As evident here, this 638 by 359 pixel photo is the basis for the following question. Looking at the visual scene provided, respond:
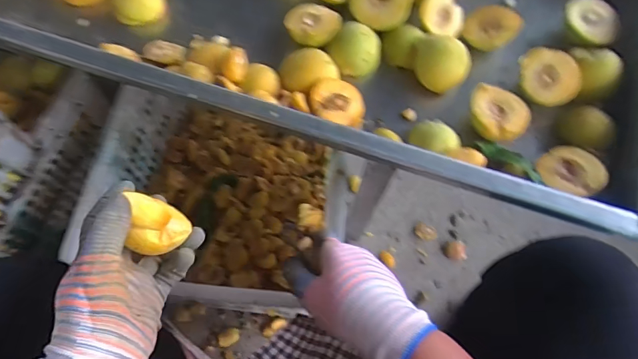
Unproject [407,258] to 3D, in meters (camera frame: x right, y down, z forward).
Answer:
(0.179, 0.160, 0.835)

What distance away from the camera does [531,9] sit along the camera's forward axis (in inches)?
20.60

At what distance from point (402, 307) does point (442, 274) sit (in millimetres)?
556

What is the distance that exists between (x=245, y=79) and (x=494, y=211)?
24.71 inches

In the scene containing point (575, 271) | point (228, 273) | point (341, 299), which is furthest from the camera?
point (228, 273)

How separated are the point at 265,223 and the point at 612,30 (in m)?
0.52

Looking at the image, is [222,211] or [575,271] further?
[222,211]

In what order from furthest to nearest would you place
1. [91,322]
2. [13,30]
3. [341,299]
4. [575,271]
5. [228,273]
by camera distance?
[228,273]
[13,30]
[575,271]
[341,299]
[91,322]

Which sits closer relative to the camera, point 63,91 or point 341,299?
point 341,299

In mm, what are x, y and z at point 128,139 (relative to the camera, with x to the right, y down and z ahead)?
(-295, -61, 638)

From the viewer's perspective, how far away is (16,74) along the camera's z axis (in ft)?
2.14

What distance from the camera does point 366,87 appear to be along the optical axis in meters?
0.49

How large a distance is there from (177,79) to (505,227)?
0.72m

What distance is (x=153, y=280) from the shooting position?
0.36m

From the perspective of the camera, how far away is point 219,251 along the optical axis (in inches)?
25.39

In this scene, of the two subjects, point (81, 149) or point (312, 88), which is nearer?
point (312, 88)

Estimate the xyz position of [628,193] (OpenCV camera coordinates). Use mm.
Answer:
(303, 14, 406)

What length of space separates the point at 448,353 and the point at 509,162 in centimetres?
22.0

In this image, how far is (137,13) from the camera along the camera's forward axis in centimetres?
49.9

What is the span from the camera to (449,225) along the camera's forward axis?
875 mm

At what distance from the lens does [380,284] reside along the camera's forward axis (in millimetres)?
335

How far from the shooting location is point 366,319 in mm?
313

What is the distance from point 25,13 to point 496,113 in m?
0.58
